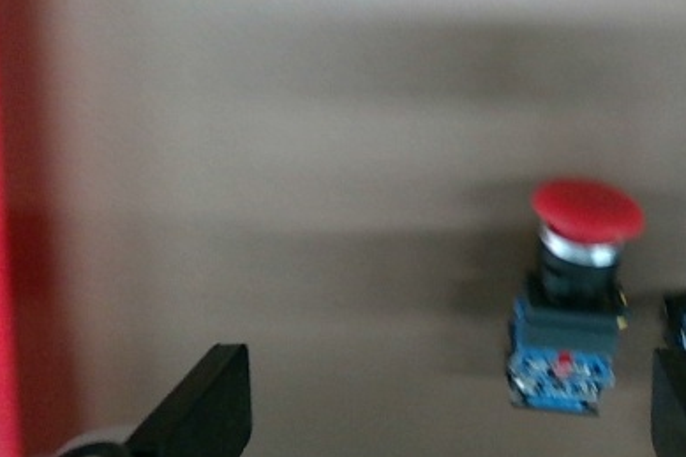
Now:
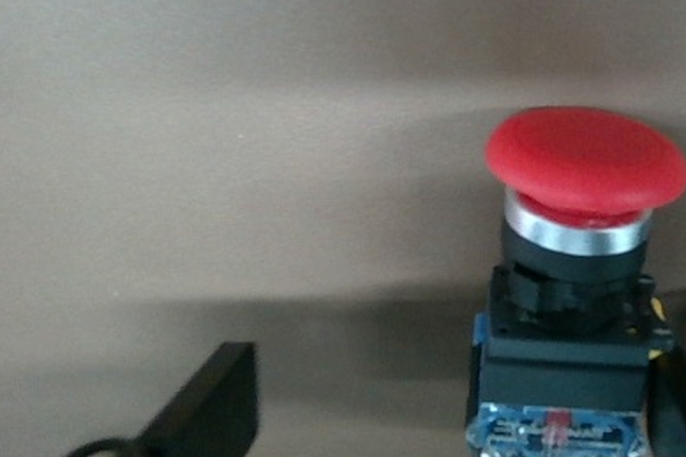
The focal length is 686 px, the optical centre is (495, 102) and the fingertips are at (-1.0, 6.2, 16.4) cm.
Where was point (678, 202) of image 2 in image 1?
[637, 242]
